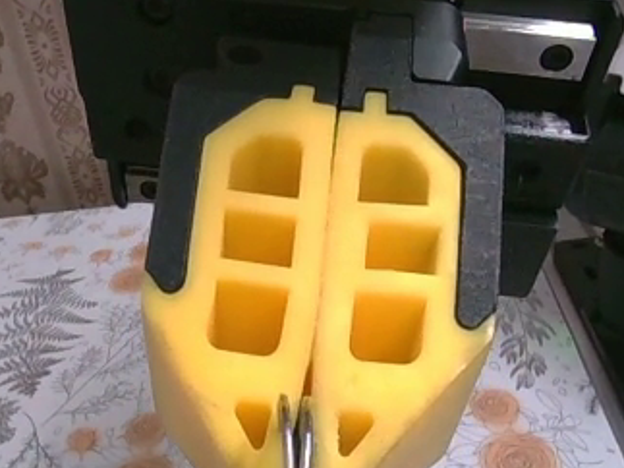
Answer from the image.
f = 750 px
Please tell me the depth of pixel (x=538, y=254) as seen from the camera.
16.4 cm
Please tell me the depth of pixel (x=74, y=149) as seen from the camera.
74.9 cm
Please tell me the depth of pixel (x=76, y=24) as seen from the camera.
13.4 cm
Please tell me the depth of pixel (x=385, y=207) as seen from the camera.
11.3 cm
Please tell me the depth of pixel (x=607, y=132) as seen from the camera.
38.6 cm
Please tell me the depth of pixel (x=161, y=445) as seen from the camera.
42.9 cm
